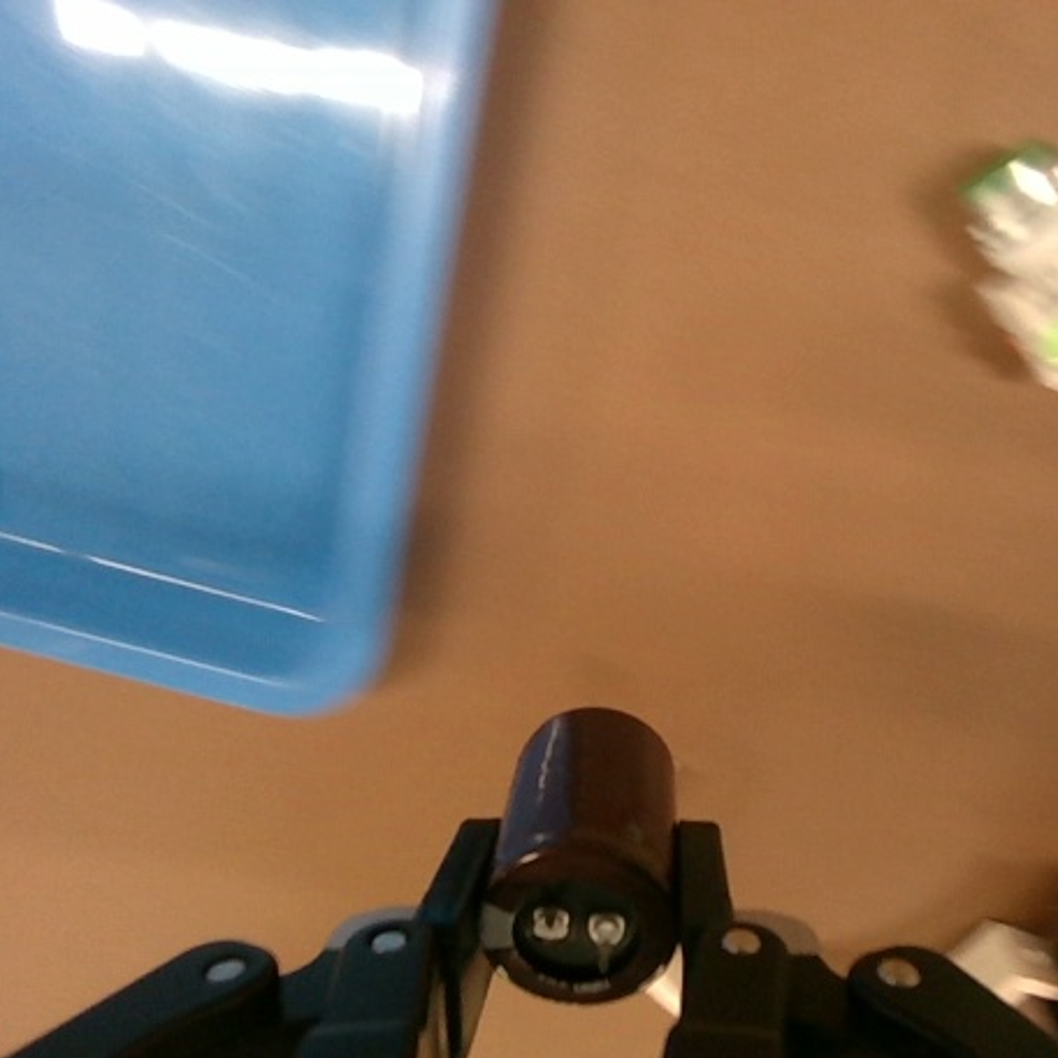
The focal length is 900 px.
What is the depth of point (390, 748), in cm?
33.5
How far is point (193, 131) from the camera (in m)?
0.262
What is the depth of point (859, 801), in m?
0.332
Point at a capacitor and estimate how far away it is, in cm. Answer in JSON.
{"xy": [583, 841], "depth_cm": 12.7}
